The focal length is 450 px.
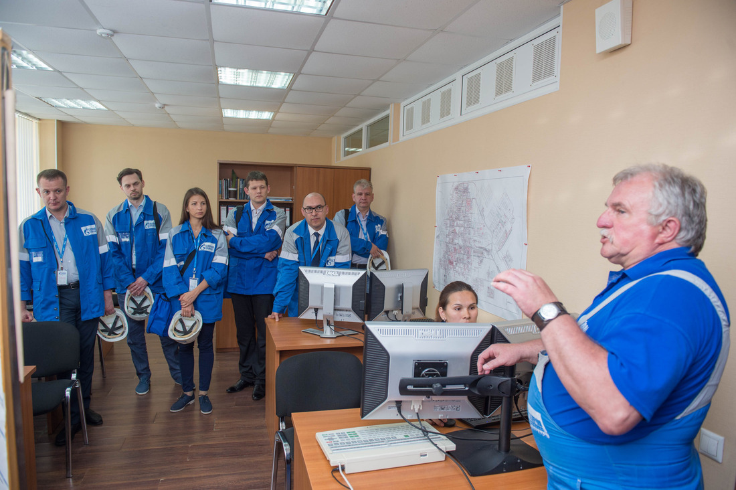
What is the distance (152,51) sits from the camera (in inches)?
144

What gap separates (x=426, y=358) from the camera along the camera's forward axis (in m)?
1.51

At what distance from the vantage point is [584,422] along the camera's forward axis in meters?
1.06

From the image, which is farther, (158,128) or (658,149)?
(158,128)

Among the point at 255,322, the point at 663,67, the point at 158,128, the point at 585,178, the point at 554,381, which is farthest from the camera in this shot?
the point at 158,128

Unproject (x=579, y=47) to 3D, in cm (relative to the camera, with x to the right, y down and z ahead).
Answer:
(121, -113, 254)

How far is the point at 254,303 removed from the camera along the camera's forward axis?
13.3 feet

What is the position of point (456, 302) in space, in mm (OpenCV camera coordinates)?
(453, 292, 2277)

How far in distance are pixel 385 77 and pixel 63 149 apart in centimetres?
620

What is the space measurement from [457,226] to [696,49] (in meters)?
2.21

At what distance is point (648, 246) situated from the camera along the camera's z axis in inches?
42.4

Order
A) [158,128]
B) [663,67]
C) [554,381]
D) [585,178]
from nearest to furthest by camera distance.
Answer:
[554,381], [663,67], [585,178], [158,128]

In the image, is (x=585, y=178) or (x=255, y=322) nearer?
(x=585, y=178)

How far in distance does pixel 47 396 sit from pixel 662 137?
11.7 feet

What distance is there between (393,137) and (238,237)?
2370mm

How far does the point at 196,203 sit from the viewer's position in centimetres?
342

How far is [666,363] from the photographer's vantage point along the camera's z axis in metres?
0.91

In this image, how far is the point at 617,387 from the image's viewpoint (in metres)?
0.93

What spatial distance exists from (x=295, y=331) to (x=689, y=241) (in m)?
2.49

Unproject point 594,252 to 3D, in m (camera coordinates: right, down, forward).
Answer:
(1.22, 0.04, 2.40)

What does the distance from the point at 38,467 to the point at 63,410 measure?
584mm

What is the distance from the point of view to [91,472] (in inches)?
105
